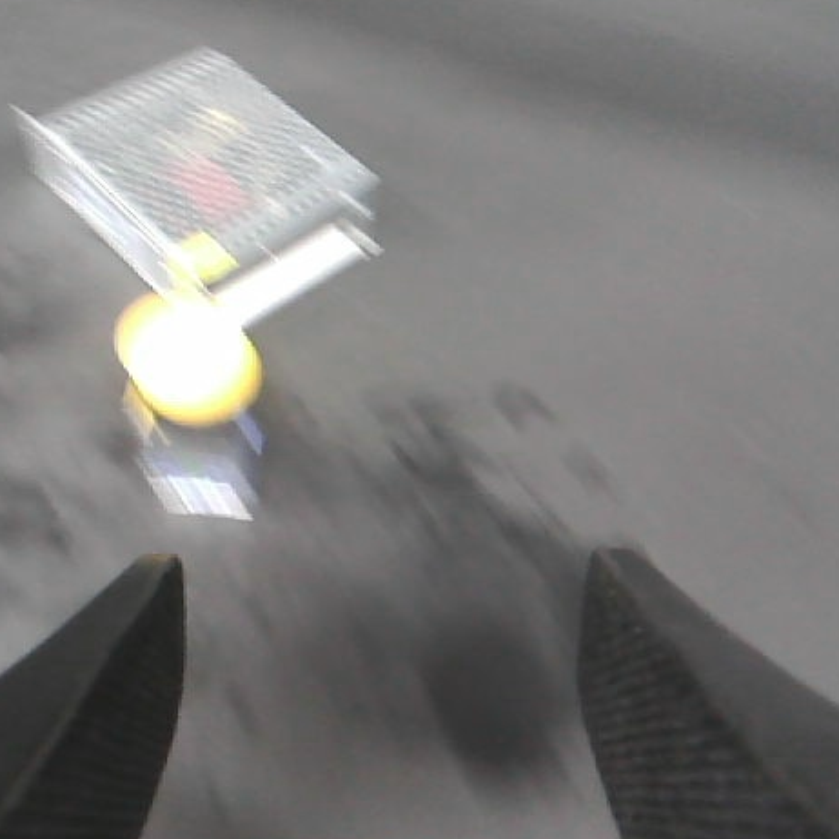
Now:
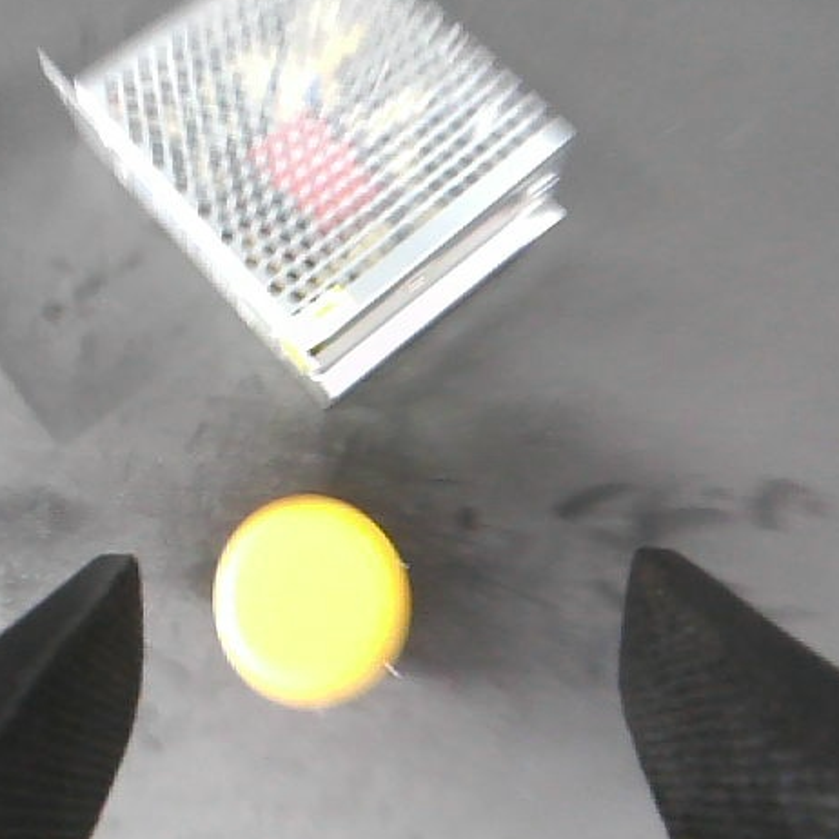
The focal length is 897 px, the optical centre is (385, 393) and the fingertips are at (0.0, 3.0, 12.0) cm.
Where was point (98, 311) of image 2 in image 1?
[40, 280]
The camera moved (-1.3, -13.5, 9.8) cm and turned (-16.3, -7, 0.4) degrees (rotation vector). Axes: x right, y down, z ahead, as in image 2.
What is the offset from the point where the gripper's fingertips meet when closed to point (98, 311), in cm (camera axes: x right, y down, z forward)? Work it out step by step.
In image 1: (40, 280)
Lens distortion: small
Corrected for the turn = (40, 280) rotated by (16.3, 7, -0.4) degrees = (138, 16)
Shift in y = 16 − 311 = -295 px
Pixels from centre = 16 − 393 = -377 px
Depth = (focal length × move down − pixels from centre × move ahead) / shift = (897 × (-13.5) − (-377) × 9.8) / (-295) = (-12109.5 − (-3694.6)) / (-295) = -8414.9 / (-295) = 28.5 cm
Right of the camera = (x − centre x) × depth / focal length = (98 − 385) × 28.5 / 897 = -9.1 cm
Down from the camera = (y − centre y) × depth / focal length = (311 − 393) × 28.5 / 897 = -2.6 cm
Offset = (right, down, depth) − fingertips = (-9.1, -2.6, 28.5) − (0.0, 3.0, 12.0) = (-9.1, -5.6, 16.5) cm
Would closing now pinch that exact spot? no
